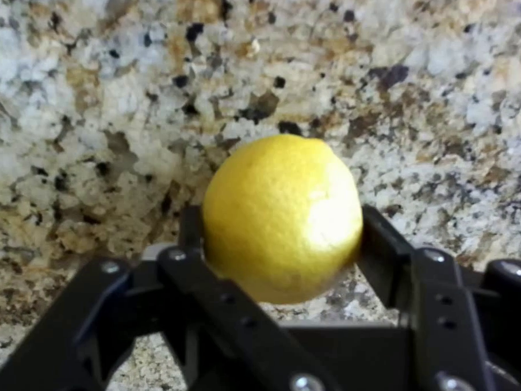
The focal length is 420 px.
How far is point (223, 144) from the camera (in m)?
0.184
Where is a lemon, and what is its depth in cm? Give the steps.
Pixel: (283, 224)
Edge pixels: (275, 135), (289, 303)
Span in the image = sqrt((289 - 275)^2 + (303 - 135)^2) = 169 px
Physical span: about 5.9 cm
Distance = focal length * physical span / span in the image = 420 * 5.9 / 169 = 14.7 cm
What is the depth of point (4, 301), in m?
0.209
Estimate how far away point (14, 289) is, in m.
0.206
